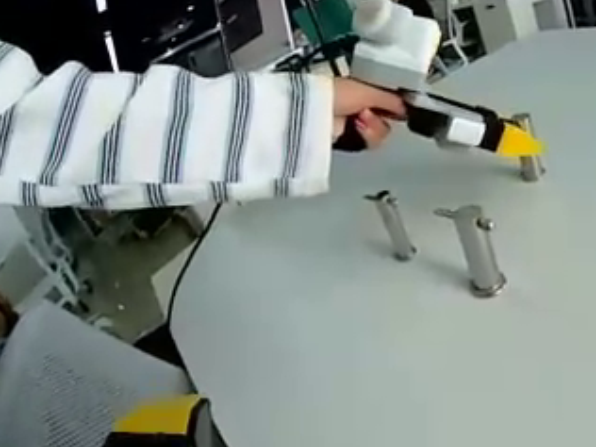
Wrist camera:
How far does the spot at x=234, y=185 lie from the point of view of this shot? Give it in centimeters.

33

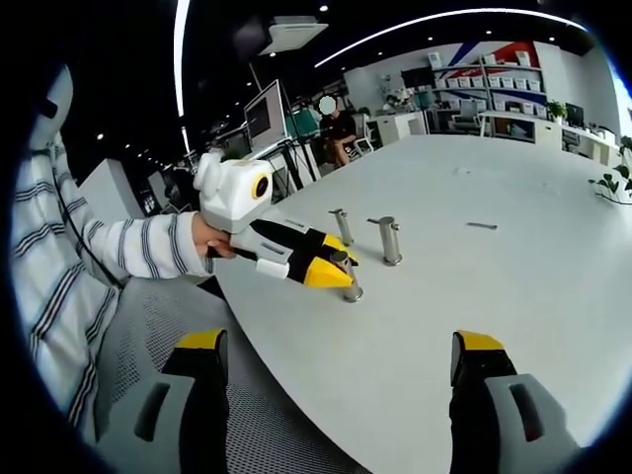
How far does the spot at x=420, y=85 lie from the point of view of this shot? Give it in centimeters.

275

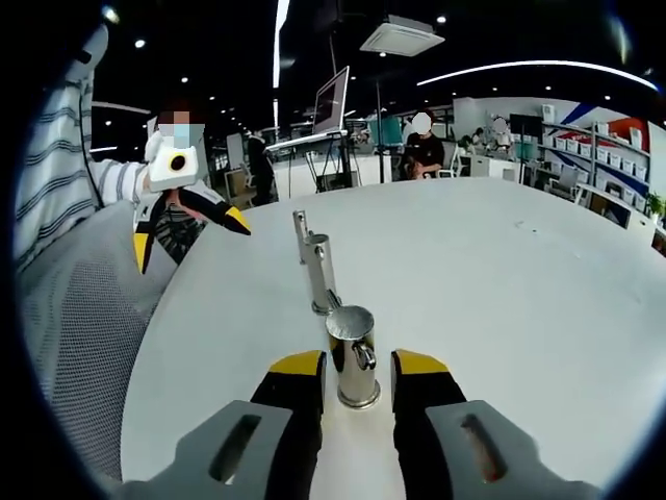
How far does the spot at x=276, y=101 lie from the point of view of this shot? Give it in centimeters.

396

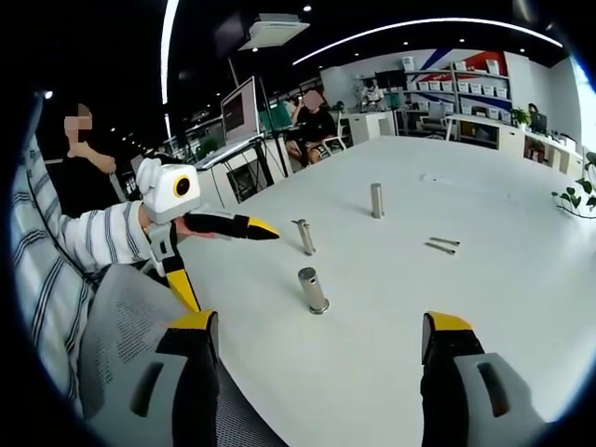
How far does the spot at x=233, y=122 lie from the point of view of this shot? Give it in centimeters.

75

